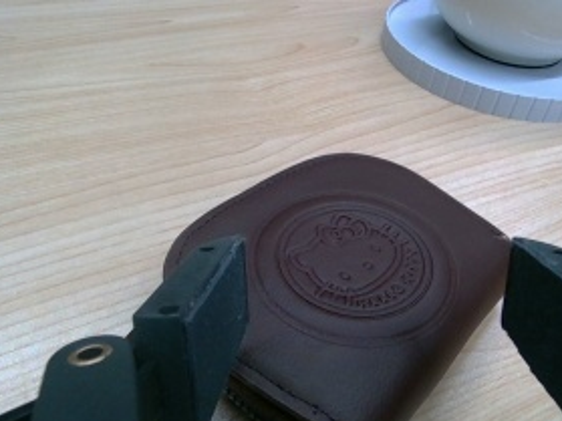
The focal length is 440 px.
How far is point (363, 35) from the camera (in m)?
0.315
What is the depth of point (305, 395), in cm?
10.6
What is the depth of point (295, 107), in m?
0.243
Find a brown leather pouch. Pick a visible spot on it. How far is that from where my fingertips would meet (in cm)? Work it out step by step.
Where the fingertips would meet: pixel (374, 267), depth ≈ 11.2 cm
Brown leather pouch: pixel (377, 258), depth ≈ 13.9 cm
Ahead = object depth - fingertip depth = 13.9 - 11.2 = 2.7 cm
Right of the fingertips ≈ 0.4 cm
Down from the fingertips ≈ -0.1 cm
Straight-line distance = √(ahead² + right² + down²) = √(2.7² + 0.4² + (-0.1)²) = 2.7 cm
